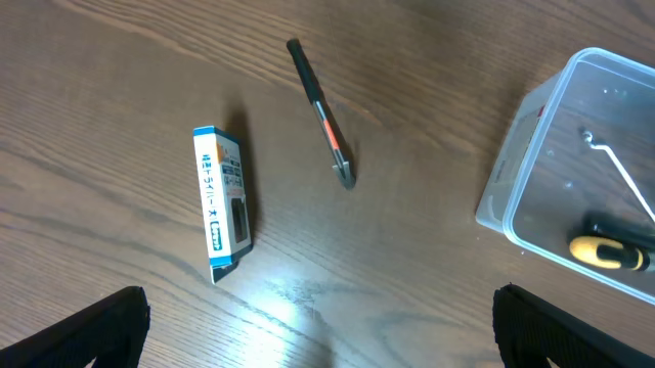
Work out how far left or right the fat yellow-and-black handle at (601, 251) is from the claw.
28.6 cm right
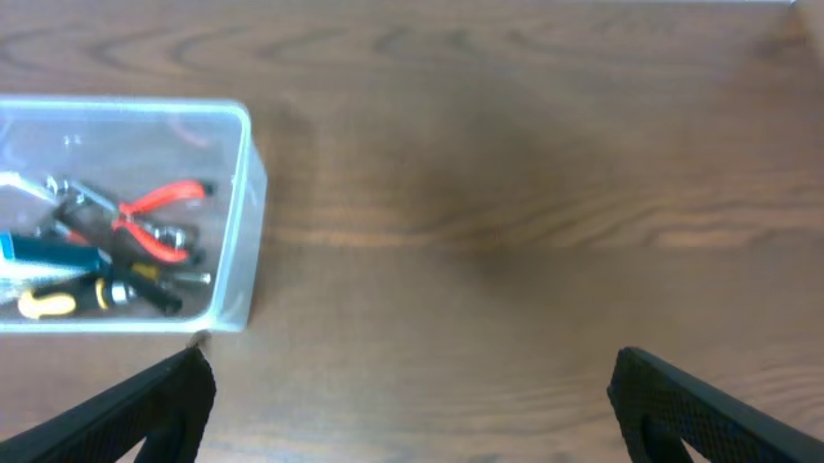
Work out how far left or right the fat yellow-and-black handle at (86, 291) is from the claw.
28.3 cm left
